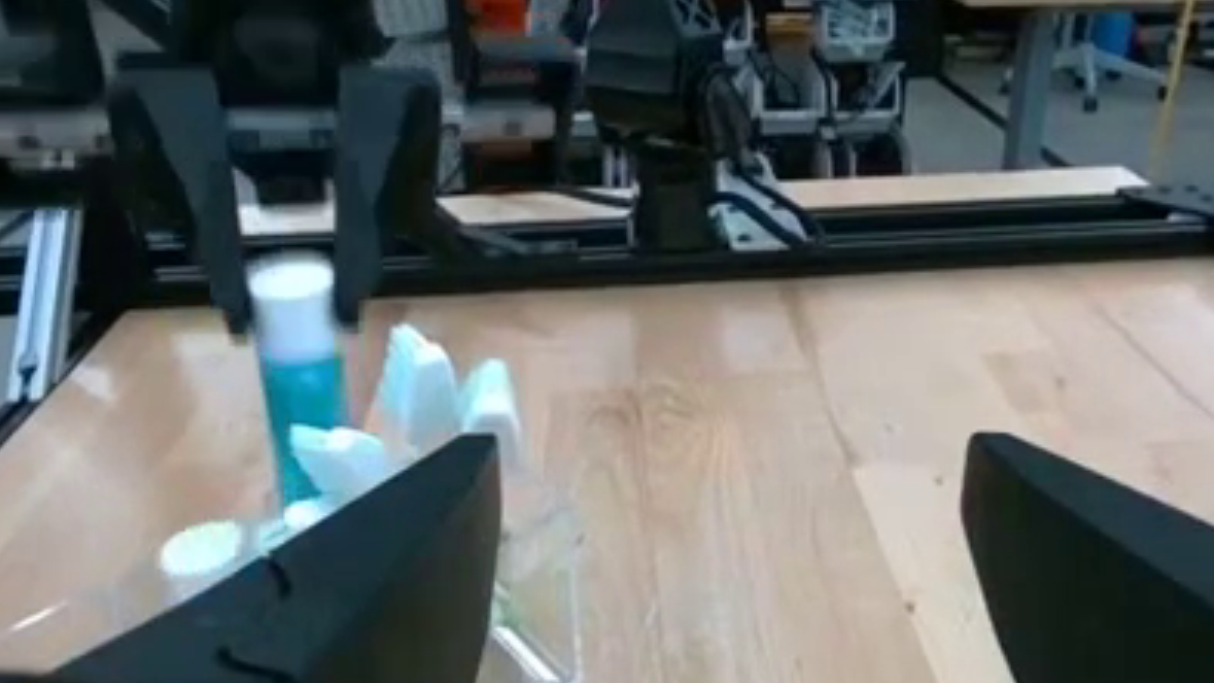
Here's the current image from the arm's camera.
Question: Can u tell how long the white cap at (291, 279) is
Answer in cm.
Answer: 2.7 centimetres.

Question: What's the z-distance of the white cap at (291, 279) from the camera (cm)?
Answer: 25.0 centimetres.

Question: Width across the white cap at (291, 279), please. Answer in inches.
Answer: 0.7 inches.

